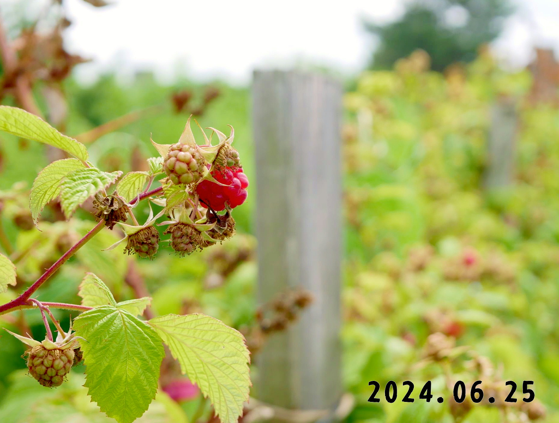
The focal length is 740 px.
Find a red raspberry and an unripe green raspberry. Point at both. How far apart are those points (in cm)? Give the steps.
Red raspberry: at (222, 192), depth ≈ 26.9 cm
Unripe green raspberry: at (49, 364), depth ≈ 25.7 cm
Offset in the image plane ≈ 8.4 cm
Depth offset = 26.9 − 25.7 = 1.2 cm
Distance = √(offset in the image plane² + depth offset²) = √(8.4² + 1.2²) = 8.5 cm
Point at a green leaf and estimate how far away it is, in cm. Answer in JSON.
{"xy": [50, 183], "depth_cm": 26.9}
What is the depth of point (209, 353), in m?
0.28
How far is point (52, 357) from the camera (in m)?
0.26
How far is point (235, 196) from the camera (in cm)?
27.1
